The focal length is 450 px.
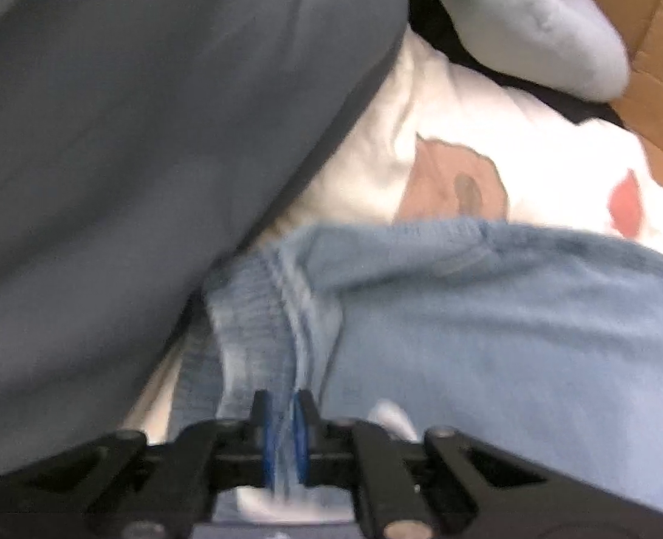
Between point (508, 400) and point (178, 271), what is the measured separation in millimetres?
188

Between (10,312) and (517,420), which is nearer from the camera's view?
(10,312)

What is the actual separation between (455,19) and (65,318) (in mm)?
324

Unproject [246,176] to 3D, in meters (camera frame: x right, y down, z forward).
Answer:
(-0.042, -0.047, 0.222)

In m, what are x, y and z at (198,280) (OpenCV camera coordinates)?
(-0.066, 0.005, 0.216)

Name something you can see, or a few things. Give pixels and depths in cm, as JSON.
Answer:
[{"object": "grey cushion", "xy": [494, 0], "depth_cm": 26.4}, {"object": "jeans", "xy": [524, 353], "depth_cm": 24.3}, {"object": "cream quilt", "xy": [494, 134], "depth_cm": 30.1}, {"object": "grey cloth", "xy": [68, 110], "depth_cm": 13.2}]

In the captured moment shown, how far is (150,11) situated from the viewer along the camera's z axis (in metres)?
0.142

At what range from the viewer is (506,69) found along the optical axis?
0.314 meters

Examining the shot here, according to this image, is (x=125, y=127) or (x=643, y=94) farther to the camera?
(x=643, y=94)

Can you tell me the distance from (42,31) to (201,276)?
0.139m

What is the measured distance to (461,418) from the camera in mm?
226

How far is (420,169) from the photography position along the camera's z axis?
28.5 centimetres

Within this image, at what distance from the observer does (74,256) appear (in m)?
0.157

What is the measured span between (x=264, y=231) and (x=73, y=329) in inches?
5.11

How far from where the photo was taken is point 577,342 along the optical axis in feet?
0.812

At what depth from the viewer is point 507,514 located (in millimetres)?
60

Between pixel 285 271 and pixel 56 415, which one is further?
pixel 285 271

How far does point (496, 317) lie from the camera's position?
0.813 ft
